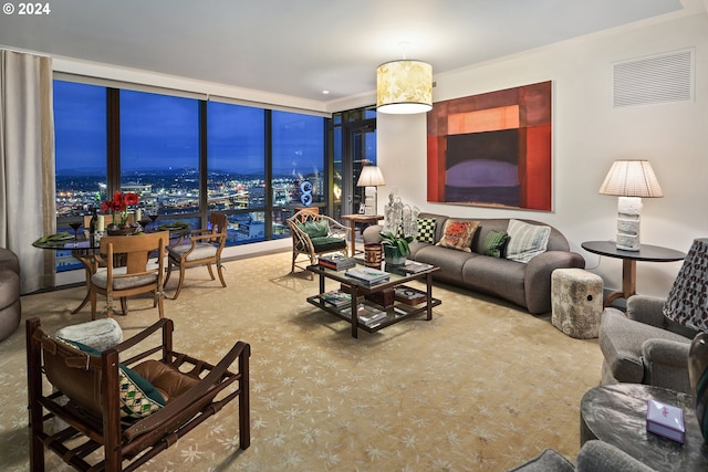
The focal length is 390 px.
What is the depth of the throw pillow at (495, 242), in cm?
445.7
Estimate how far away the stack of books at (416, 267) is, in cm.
369.5
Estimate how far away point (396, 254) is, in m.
3.699
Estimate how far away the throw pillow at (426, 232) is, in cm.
528.9
